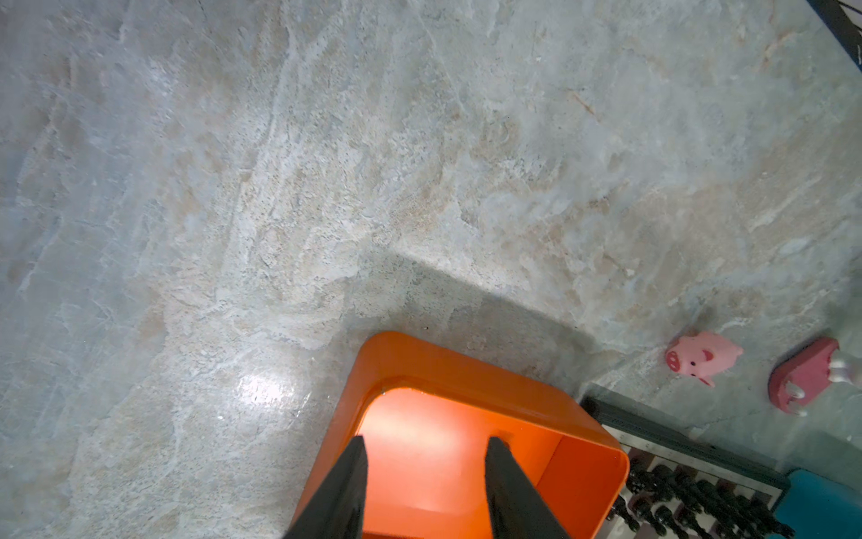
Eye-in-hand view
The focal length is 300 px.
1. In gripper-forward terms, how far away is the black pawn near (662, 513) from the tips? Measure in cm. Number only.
9.2
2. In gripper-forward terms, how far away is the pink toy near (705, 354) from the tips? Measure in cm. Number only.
12.4
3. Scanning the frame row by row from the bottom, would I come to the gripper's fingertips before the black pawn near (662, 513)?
no
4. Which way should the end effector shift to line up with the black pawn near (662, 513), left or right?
right
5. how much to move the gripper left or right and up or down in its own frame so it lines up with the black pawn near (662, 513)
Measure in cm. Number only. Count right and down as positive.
(21.9, 21.6)
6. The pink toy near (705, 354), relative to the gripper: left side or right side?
right
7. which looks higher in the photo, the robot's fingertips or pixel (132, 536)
the robot's fingertips
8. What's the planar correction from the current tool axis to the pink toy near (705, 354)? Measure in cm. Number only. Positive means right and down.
(22.3, 7.1)
